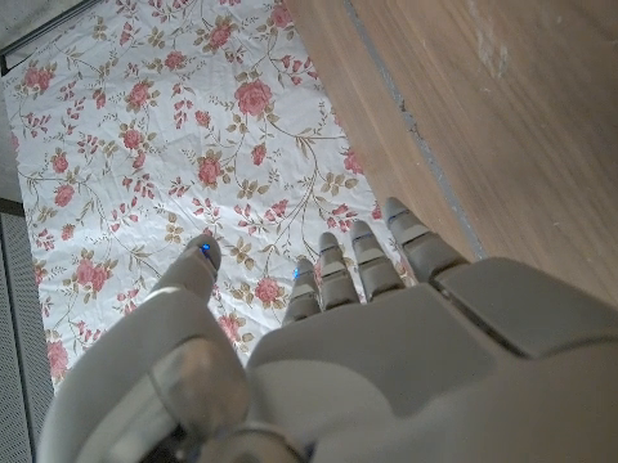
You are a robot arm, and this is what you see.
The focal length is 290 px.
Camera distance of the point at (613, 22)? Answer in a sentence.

The point at (613, 22) sits about 121 mm away.

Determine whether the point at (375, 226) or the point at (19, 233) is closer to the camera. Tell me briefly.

The point at (375, 226), it seems.

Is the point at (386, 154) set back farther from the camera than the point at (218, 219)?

No.

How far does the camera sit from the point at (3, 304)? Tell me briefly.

Around 1140 mm.

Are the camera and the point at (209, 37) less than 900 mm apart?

Yes.

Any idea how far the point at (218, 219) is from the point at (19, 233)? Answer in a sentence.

That's roughly 1458 mm.

